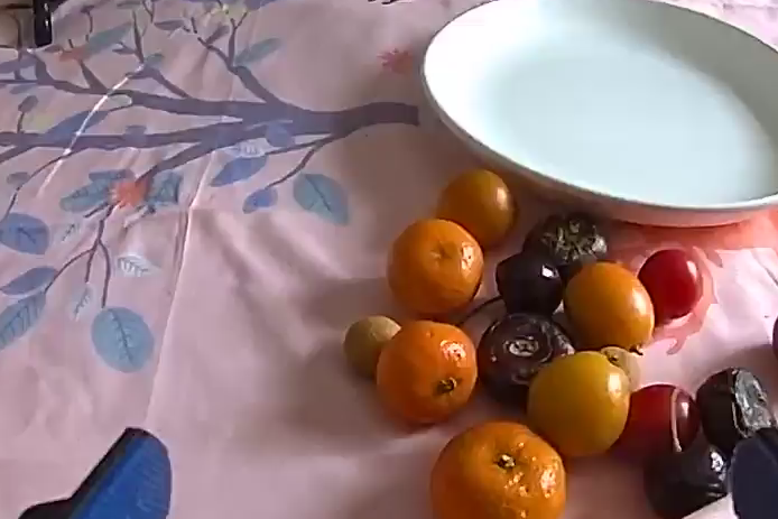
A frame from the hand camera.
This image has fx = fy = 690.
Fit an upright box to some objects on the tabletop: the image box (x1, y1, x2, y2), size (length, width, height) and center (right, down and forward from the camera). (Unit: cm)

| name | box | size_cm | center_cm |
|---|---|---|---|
| yellow round fruit | [527, 352, 631, 458] | [3.1, 3.0, 3.8] | [6.5, 5.7, 23.3] |
| red tomato | [613, 384, 697, 461] | [2.7, 2.3, 2.2] | [9.6, 6.4, 23.5] |
| red tomato | [637, 247, 702, 325] | [2.5, 2.1, 2.5] | [12.1, 1.4, 28.3] |

